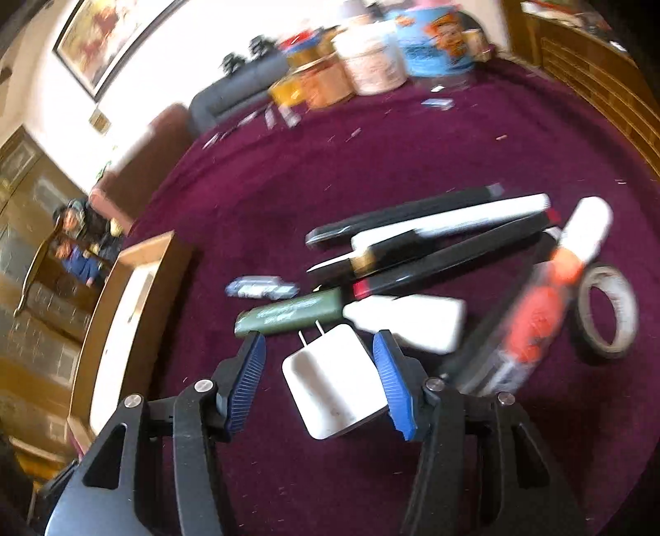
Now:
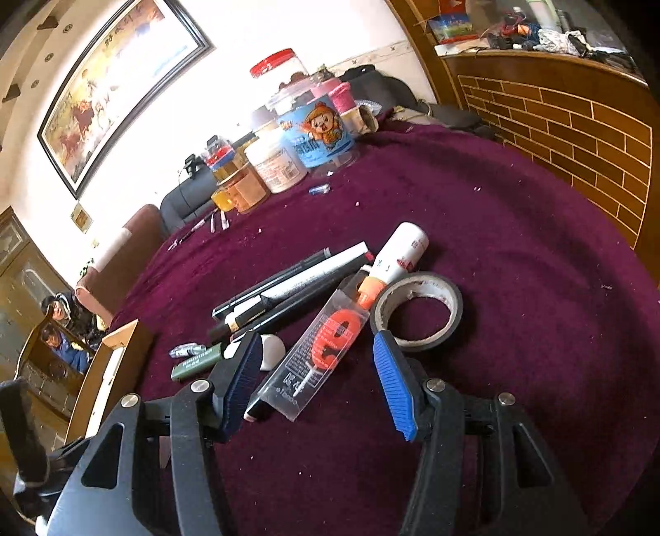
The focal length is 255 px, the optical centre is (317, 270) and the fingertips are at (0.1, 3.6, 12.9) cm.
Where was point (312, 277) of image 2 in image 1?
[479, 221]
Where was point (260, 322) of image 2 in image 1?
[410, 271]
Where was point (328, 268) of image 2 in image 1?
[500, 216]
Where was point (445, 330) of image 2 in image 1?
[623, 336]
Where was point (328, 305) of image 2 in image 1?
[533, 278]
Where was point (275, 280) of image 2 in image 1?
[421, 208]
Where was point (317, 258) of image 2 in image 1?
[478, 195]
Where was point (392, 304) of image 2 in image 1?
[583, 291]
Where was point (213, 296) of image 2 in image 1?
[292, 209]
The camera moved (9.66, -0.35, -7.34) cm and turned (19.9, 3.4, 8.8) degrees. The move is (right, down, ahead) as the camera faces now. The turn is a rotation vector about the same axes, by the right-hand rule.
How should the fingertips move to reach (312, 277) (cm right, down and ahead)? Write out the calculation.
In image 1: (479, 221)
Lens distortion: too large to triangulate
Depth ≈ 21.7 cm
Right of the camera = (x - centre x) × depth / focal length = (312 - 317) × 21.7 / 255 = -0.4 cm
Down from the camera = (y - centre y) × depth / focal length = (277 - 270) × 21.7 / 255 = 0.6 cm
Offset = (right, down, depth) - fingertips = (-0.4, 0.6, 21.7) - (0.1, 3.6, 12.9) = (-0.5, -3.0, 8.8) cm
Between the fingers? no
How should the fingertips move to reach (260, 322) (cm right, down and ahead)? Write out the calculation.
In image 1: (410, 271)
Lens distortion: small
Corrected for the turn = (410, 271) rotated by (-19.9, -3.4, -8.8) degrees = (404, 348)
Shift in x = 404 - 260 = 144 px
Pixels from centre = 404 - 317 = 87 px
Depth = (focal length × move right - pixels from centre × move ahead) / shift = (255 × 9.66 - 87 × (-7.34)) / 144 = (2463.3 - (-638.58)) / 144 = 3101.88 / 144 = 21.5 cm
Right of the camera ≈ -5.0 cm
Down from the camera ≈ 4.5 cm
Offset = (right, down, depth) - fingertips = (-5.0, 4.5, 21.5) - (0.1, 3.6, 12.9) = (-5.1, 0.9, 8.6) cm
Between the fingers? no
